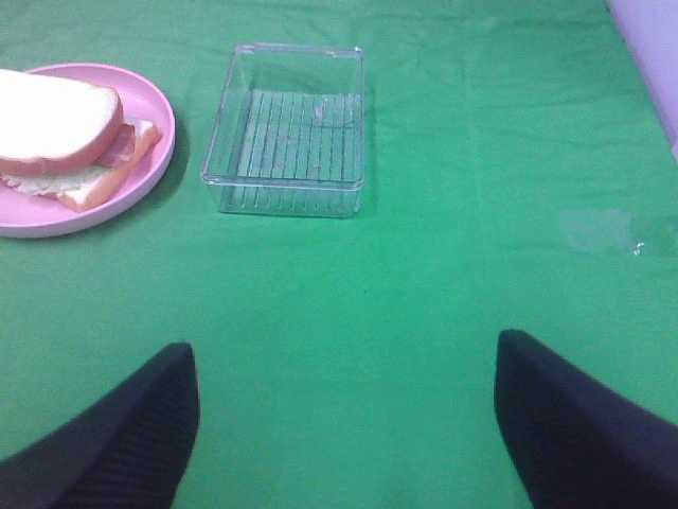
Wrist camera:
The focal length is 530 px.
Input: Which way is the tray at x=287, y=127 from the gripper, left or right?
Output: Hmm, left.
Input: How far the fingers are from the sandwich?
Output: Approximately 40.7 cm.
